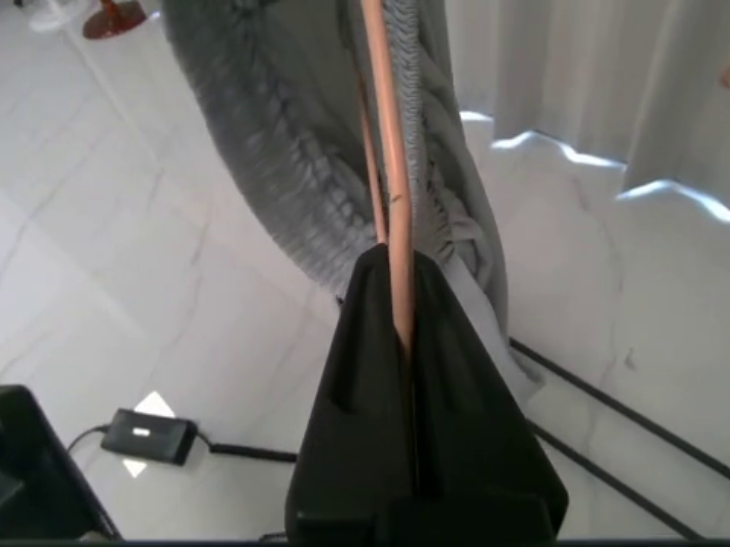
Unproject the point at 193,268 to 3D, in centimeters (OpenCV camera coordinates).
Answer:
(-52.6, -1.7, 149.5)

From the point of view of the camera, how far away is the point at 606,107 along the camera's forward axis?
1305 mm

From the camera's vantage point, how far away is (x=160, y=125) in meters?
2.014

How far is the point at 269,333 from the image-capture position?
1.311 meters

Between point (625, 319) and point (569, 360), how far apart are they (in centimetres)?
17.4

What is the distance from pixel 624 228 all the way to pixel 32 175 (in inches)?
83.79

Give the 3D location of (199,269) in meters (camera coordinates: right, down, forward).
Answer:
(-0.504, -0.012, 1.488)

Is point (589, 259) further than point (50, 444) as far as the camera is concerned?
Yes

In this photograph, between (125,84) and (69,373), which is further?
(125,84)

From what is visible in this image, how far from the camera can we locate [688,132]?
1204 mm

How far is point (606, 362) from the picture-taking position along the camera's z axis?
1.100 meters

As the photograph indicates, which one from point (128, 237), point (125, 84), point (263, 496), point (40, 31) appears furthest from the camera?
point (40, 31)

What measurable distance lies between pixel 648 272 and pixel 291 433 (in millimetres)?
946

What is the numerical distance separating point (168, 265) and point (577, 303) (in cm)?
117.6

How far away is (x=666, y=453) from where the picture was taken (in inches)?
38.08

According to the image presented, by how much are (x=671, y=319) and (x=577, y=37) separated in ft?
2.392

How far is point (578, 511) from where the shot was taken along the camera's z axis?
36.76 inches

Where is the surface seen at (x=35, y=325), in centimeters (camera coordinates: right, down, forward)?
(-98.6, 15.7, 143.4)

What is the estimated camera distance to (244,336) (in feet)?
4.326

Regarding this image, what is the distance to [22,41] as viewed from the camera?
2792 mm

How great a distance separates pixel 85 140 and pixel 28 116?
480 millimetres

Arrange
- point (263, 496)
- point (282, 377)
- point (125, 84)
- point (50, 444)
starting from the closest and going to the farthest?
point (50, 444)
point (263, 496)
point (282, 377)
point (125, 84)

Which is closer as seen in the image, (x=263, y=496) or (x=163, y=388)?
(x=263, y=496)
